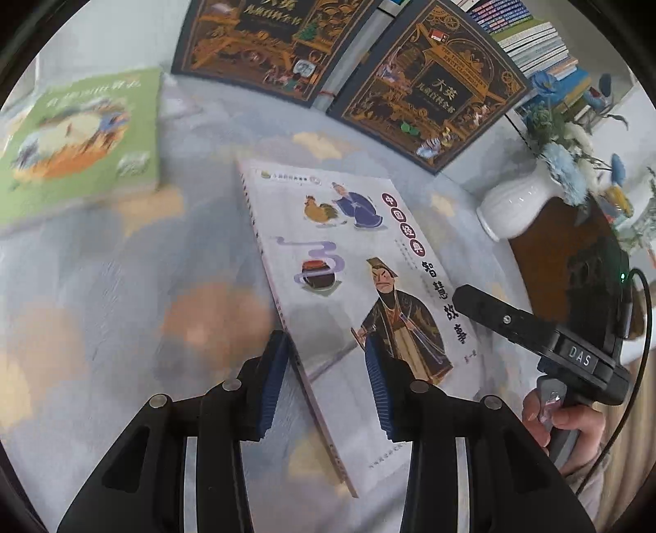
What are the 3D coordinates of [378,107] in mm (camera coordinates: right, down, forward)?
(69, -217, 271)

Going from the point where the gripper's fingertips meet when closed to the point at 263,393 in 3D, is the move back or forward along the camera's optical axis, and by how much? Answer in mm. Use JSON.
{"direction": "back", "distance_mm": 56}

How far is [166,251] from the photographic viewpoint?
0.12m

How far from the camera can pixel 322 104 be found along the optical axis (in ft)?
0.93

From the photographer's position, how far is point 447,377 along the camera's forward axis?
0.536 feet

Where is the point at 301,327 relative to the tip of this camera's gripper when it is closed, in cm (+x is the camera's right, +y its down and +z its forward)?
(-1.3, -0.6, 0.4)

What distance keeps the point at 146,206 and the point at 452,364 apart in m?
0.24

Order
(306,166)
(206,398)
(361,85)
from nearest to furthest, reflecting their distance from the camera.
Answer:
(206,398)
(306,166)
(361,85)

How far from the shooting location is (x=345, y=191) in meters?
0.21

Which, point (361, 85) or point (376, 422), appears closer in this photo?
point (376, 422)

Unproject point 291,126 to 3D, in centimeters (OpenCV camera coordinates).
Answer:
(-3.7, -15.9, 23.7)

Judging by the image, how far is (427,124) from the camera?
284 mm

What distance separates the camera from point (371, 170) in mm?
263

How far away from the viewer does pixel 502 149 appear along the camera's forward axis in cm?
33.1

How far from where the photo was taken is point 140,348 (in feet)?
0.30

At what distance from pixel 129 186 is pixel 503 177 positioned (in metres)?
0.56

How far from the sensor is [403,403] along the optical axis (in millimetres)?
73

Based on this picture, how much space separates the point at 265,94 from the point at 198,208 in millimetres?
215

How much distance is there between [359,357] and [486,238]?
1.141 ft

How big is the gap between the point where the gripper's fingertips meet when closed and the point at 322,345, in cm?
0.7

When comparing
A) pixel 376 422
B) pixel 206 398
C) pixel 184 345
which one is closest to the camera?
pixel 206 398

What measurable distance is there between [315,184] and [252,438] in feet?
0.61

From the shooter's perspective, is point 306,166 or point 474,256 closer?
point 306,166

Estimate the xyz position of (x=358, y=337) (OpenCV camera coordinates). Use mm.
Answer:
(20, 38, 147)

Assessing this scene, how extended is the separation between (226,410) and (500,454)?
3.16 inches

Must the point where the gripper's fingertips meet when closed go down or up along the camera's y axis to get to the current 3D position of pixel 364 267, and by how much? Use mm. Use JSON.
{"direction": "up", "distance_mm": 40}

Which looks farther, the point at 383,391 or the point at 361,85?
the point at 361,85
